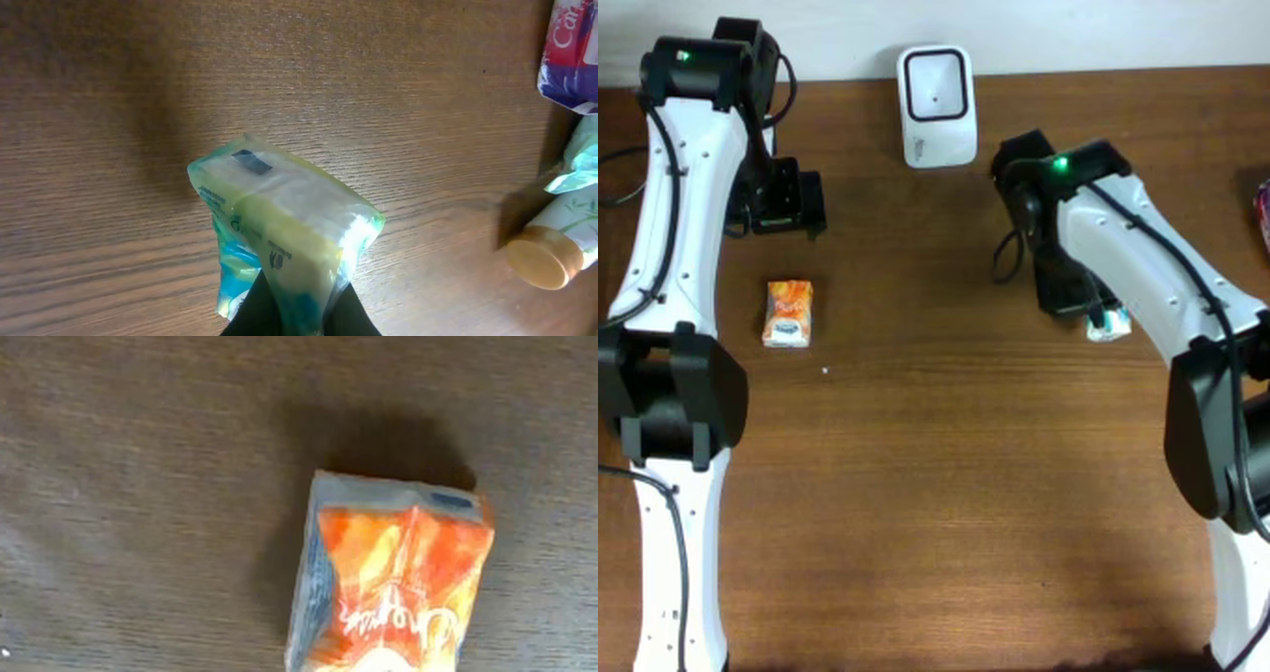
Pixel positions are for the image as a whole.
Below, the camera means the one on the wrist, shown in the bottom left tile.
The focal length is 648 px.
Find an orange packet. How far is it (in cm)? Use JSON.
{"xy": [386, 625], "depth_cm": 18.6}
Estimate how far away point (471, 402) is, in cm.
18.7
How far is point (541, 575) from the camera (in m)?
0.210
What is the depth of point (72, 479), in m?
0.201
